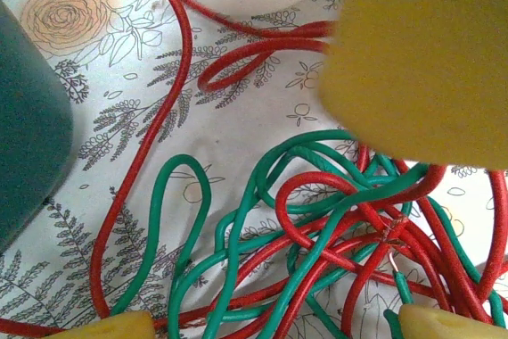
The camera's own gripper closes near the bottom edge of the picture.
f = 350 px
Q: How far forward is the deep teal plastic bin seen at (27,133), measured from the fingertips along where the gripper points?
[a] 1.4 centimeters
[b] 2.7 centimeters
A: b
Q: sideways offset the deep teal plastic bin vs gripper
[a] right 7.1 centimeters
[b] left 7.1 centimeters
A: b
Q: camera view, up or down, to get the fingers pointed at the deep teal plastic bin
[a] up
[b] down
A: a
